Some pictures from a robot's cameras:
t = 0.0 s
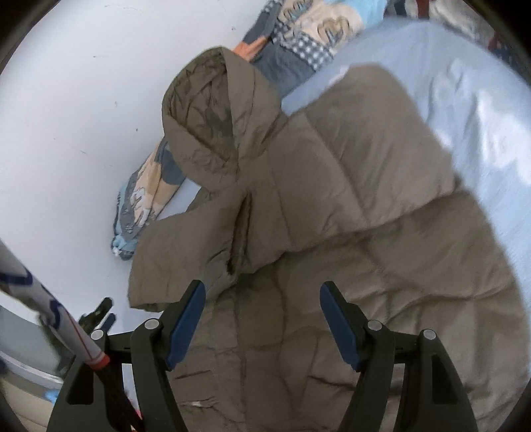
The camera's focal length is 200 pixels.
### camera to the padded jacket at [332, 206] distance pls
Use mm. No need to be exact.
The depth is 158 mm.

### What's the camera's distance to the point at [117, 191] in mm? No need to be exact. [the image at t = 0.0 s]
Depth: 1024 mm.

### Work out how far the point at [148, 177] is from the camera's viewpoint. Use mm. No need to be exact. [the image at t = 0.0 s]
Estimated at 711 mm.

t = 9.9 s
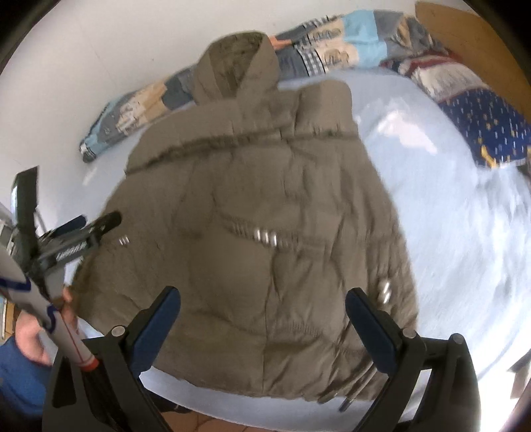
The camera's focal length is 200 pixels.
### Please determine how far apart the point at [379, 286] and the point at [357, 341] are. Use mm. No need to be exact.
~50 mm

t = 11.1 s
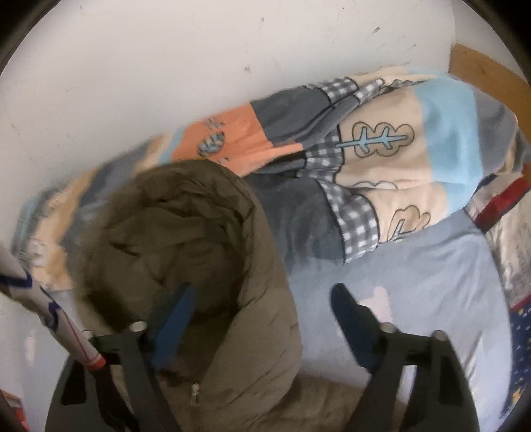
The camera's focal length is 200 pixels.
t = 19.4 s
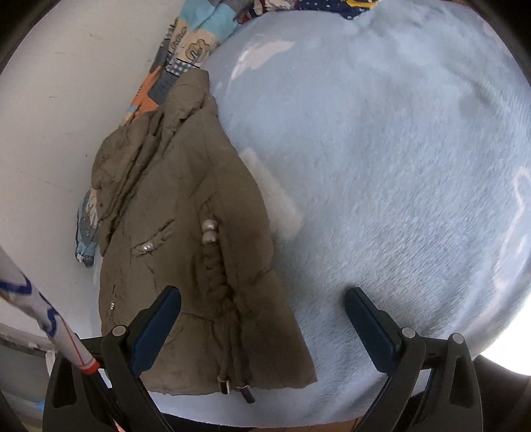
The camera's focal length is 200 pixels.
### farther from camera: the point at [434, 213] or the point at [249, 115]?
the point at [249, 115]

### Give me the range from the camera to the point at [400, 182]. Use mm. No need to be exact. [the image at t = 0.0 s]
Its depth is about 120 mm.

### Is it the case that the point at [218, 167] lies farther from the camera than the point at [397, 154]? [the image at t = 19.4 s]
yes

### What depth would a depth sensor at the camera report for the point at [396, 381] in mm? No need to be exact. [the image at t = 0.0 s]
It's about 88 mm away.

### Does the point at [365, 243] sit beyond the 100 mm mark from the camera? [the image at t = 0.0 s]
yes

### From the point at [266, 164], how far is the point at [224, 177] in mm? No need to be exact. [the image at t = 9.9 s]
Straight line: 62 mm.

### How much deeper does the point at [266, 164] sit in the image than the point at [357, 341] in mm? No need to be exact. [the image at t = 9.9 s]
My estimate is 127 mm.

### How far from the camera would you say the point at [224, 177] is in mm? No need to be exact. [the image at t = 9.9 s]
The depth is 277 mm.

